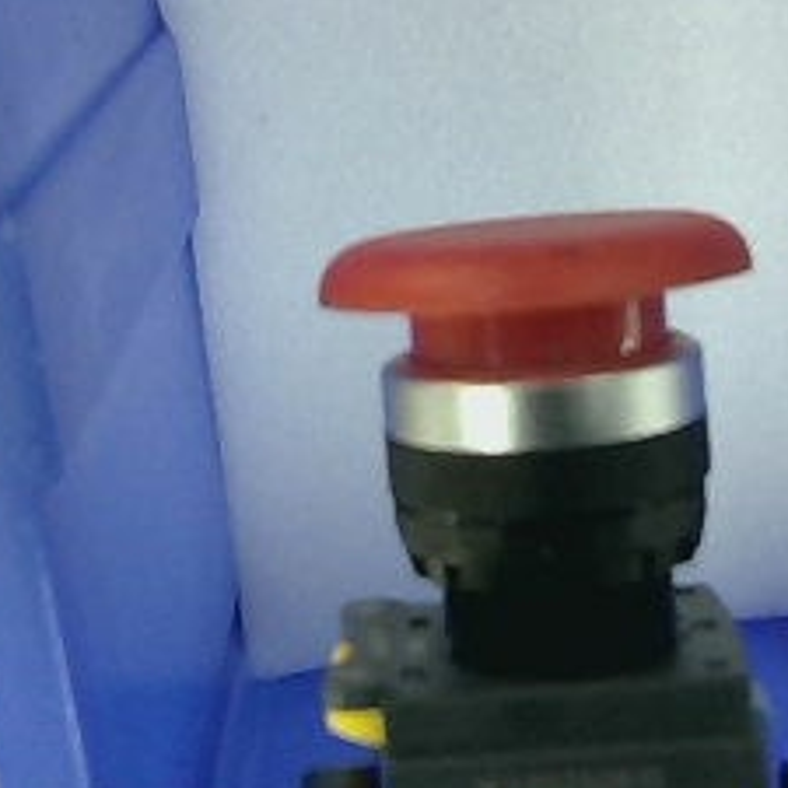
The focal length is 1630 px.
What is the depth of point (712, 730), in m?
0.142
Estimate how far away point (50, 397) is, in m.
0.186
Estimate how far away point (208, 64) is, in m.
0.273
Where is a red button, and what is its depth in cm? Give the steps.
Location: (534, 292)
Edges: (532, 220), (544, 373)
Size in the image = √((544 − 532)² + (373 − 220)²) = 153 px
Real size ≈ 1.4 cm
Depth = focal length × real size ÷ size in the image = 1630 × 1.4 ÷ 153 = 14.9 cm
